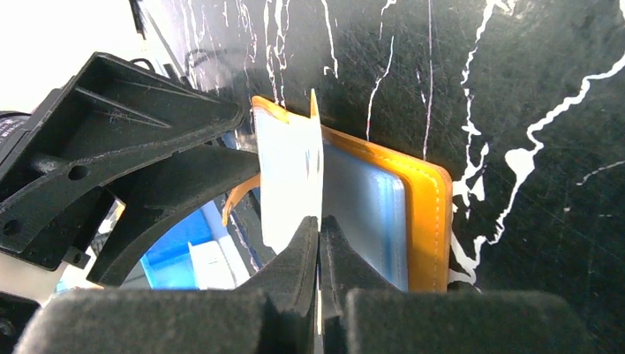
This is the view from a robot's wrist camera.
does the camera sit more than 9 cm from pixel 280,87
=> yes
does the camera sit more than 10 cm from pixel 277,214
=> yes
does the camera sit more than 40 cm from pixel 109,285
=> no
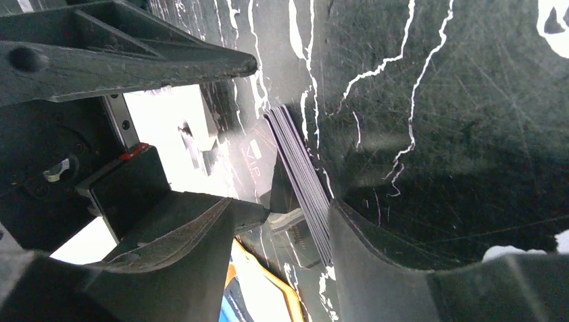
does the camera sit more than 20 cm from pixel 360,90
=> no
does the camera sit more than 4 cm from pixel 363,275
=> yes
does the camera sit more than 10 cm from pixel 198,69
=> yes
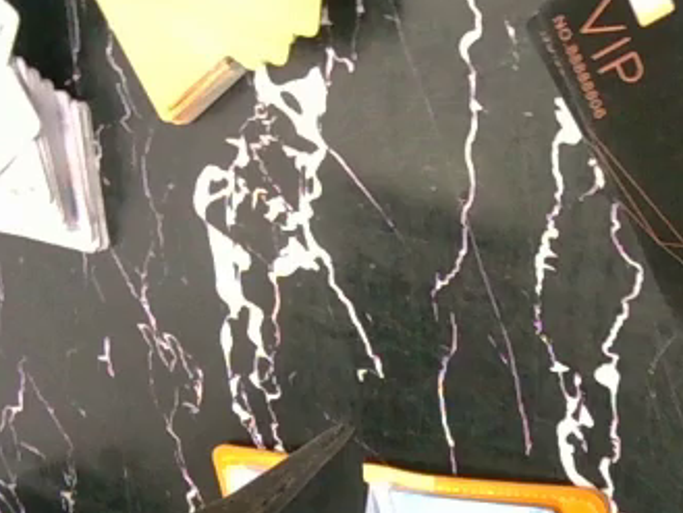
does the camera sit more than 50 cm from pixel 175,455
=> no
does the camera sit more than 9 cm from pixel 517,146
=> yes
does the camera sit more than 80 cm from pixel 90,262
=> no
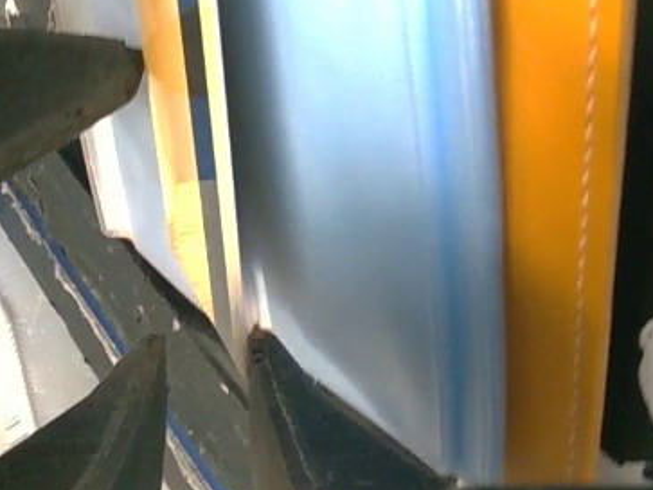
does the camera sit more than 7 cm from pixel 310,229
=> yes
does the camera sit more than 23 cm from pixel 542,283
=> no
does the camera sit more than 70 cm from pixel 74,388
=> no
